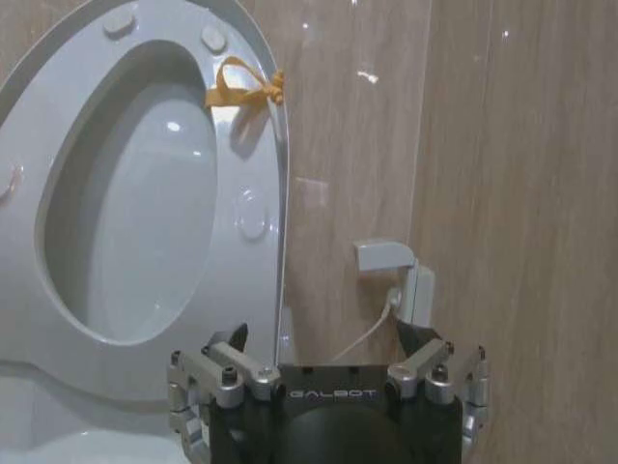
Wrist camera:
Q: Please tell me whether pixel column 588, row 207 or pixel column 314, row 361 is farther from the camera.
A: It's pixel column 314, row 361.
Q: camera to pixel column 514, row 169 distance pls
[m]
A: Depth: 0.429 metres.
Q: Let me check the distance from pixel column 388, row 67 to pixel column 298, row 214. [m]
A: About 0.343 metres.
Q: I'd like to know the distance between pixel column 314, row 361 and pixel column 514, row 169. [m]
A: Straight line: 0.488 metres.
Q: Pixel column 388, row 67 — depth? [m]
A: I'd say 0.748 metres.
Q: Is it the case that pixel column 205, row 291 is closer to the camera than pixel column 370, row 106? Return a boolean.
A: True
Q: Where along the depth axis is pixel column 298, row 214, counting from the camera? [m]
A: Depth: 0.720 metres.
